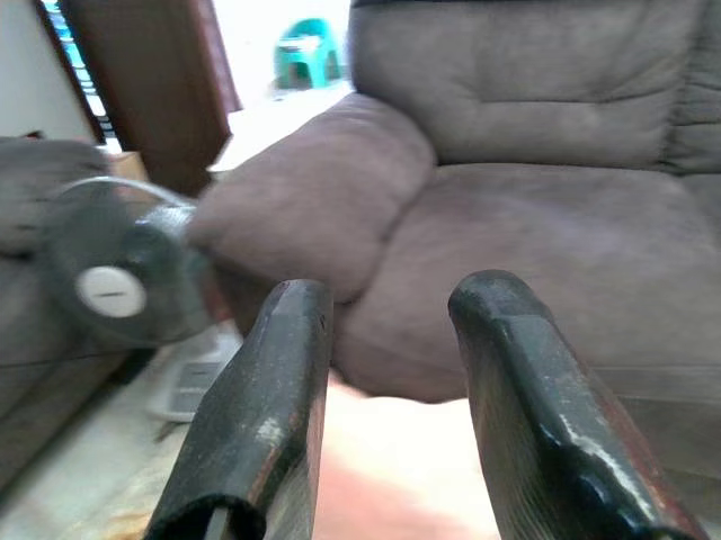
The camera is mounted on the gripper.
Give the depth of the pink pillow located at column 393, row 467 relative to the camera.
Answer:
597 mm
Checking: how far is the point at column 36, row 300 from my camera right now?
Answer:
820 mm
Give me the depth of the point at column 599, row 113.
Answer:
862 mm
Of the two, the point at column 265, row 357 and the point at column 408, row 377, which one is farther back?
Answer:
The point at column 408, row 377
